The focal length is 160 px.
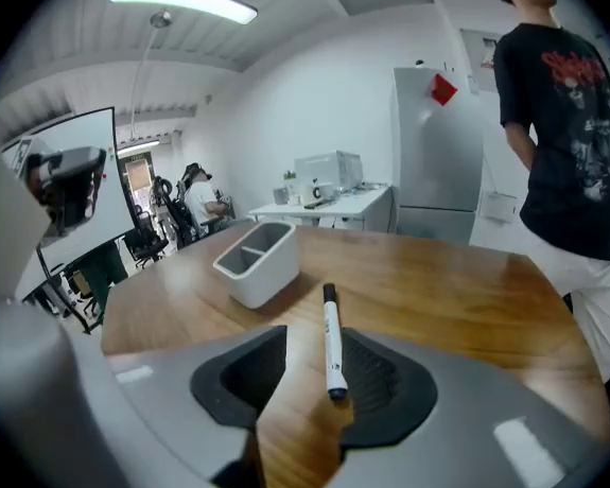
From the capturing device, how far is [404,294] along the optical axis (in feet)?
0.658

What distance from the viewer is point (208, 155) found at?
3.024 meters

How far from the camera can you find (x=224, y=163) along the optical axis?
2.769m

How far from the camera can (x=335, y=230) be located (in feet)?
1.537

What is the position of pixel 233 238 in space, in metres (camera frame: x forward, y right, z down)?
(0.551, -0.255, -0.022)

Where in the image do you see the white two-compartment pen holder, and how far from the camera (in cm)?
[259, 279], 20.8 cm

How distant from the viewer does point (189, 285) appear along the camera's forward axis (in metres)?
0.301

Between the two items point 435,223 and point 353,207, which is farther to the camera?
point 435,223

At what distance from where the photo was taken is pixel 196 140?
3141 millimetres

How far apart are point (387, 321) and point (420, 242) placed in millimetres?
259

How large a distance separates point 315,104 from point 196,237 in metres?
1.885

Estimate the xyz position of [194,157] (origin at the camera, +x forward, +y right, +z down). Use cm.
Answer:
(348.2, -289.0, -227.0)

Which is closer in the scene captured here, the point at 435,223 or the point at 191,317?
the point at 191,317

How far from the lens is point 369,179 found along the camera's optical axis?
1.442 m

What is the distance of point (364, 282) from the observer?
0.789 feet

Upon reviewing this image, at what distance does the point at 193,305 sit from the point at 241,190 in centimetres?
289.2

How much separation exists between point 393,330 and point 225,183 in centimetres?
355.2

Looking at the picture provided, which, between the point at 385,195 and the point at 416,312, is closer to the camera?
the point at 416,312
